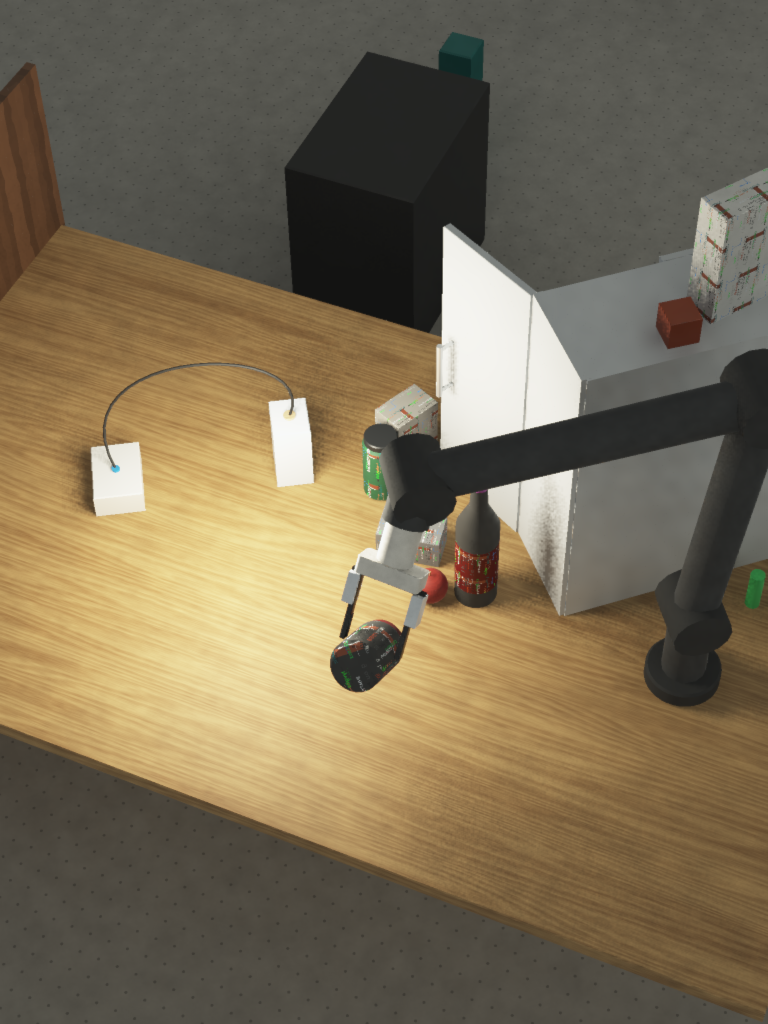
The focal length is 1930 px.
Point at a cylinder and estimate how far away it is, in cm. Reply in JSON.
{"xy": [755, 588], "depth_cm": 334.7}
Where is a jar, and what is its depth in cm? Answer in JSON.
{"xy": [365, 656], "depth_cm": 298.5}
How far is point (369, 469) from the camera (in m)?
3.499
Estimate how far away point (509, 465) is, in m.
2.873
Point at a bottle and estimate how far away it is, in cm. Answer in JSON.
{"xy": [477, 552], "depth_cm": 328.0}
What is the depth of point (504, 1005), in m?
3.717
